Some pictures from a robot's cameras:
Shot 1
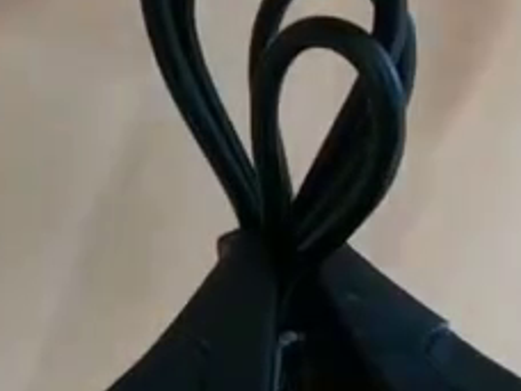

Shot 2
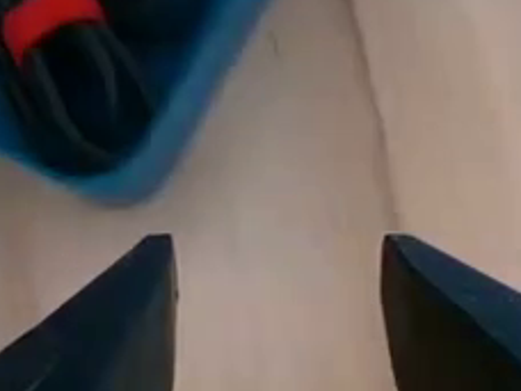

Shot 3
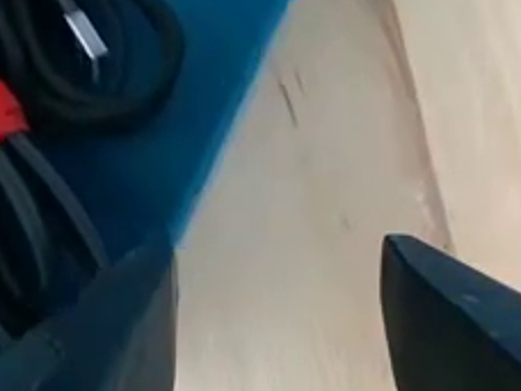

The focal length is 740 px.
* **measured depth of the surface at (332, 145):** 18.4 cm
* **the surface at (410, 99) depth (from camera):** 18.4 cm
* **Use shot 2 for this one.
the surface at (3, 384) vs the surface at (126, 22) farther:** The surface at (126, 22)
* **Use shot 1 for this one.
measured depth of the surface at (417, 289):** 23.1 cm
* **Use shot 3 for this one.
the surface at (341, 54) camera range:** 18.5 cm
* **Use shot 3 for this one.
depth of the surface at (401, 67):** 18.4 cm
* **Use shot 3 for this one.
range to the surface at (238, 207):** 18.5 cm
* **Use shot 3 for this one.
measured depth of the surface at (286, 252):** 18.4 cm
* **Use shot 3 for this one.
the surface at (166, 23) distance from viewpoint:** 17.0 cm
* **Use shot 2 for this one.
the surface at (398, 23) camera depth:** 27.0 cm
